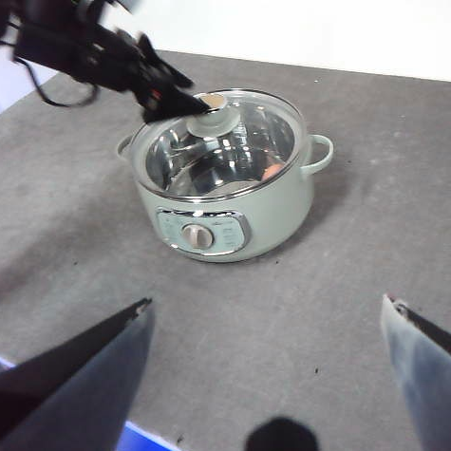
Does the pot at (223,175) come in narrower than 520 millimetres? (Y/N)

Y.

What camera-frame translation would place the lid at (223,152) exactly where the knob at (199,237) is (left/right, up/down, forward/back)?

13 millimetres to the left, 130 millimetres down and 137 millimetres back.

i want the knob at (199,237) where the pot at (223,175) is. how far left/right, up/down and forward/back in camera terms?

10 millimetres to the right, 97 millimetres up and 156 millimetres forward.

